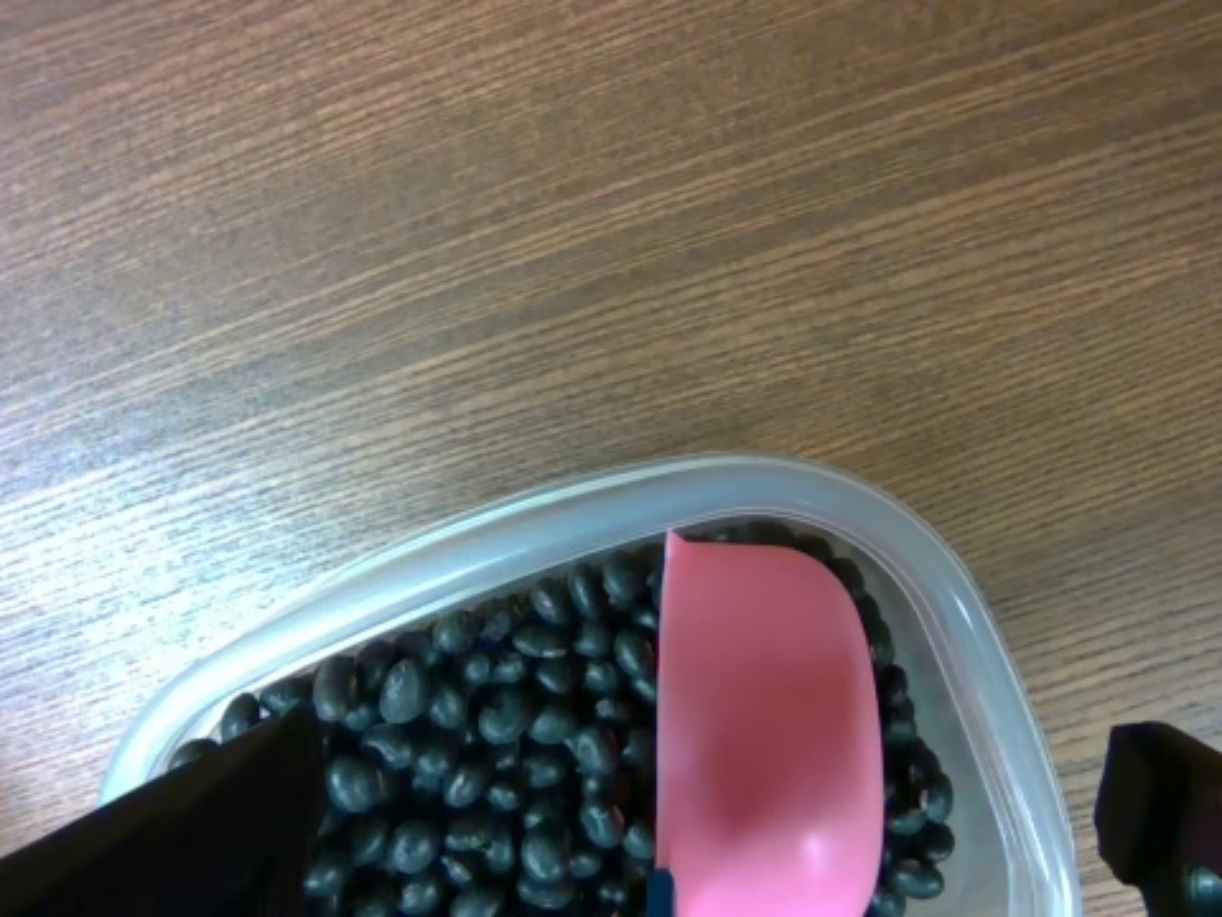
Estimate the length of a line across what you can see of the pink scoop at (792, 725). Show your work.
Physical span ≈ 3.5 cm
Endpoints: (660, 725), (877, 725)
Apparent span = 877 − 660 = 217 px
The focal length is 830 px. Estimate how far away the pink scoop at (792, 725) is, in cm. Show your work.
Depth = focal length × physical span / apparent span = 830 × 3.5 / 217 = 13.4 cm
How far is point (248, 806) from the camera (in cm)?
7.9
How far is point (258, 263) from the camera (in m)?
0.21
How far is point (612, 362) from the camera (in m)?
0.21
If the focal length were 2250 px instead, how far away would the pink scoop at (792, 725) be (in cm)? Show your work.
Depth = focal length × physical span / apparent span = 2250 × 3.5 / 217 = 36.3 cm
